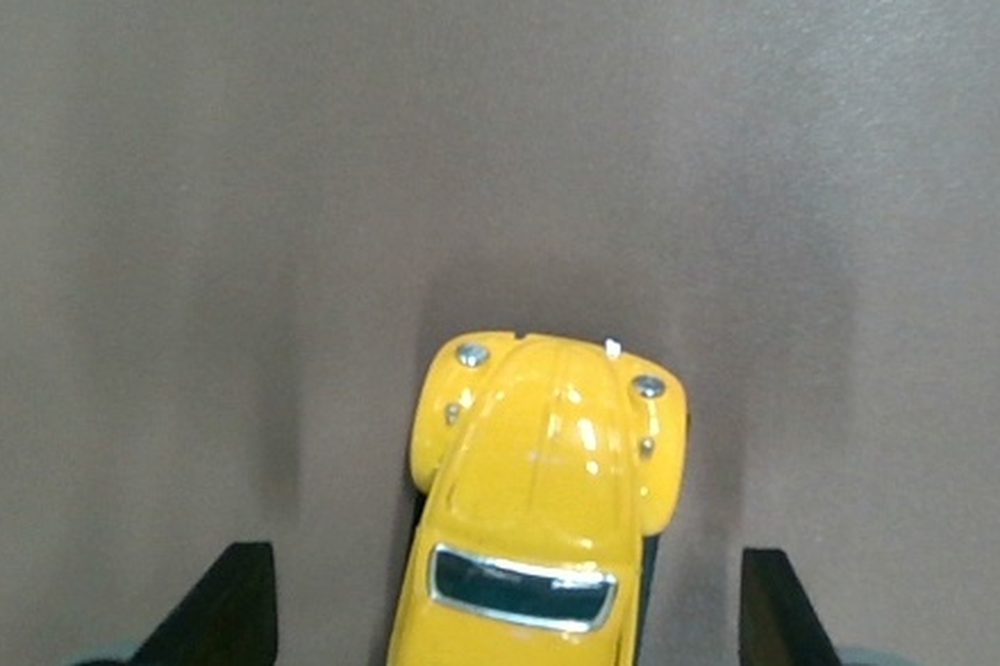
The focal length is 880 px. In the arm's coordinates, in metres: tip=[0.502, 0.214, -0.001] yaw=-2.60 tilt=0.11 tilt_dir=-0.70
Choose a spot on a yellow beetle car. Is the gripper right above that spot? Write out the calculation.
Yellow beetle car: at (526, 594)
Going straight down, the gripper lands at: (515, 573)
Error right in the image: about 0.004 m
Error up in the image: about 0.009 m (as if seen from straight overhead; perspective puts the point's pixel below the landing spot)
Image right, in the arm's axes = (cos(yaw), sin(yaw)) = (cos(-2.60), sin(-2.60)) = (-0.857, -0.516)
Image up, in the arm's axes = (-sin(yaw), cos(yaw)) = (0.516, -0.857)
Move = error right * image right + error up * image up = 0.004 * (-0.857, -0.516) + 0.009 * (0.516, -0.857) = (0.001, -0.010) m
New position = tip + move = (0.502, 0.214) + (0.001, -0.010) = (0.503, 0.204) m
Length of the move = sqrt(0.001^2 + (-0.010)^2) = 0.010 m
Lined up (within 0.02 m)? 0.010 < 0.02, so yes
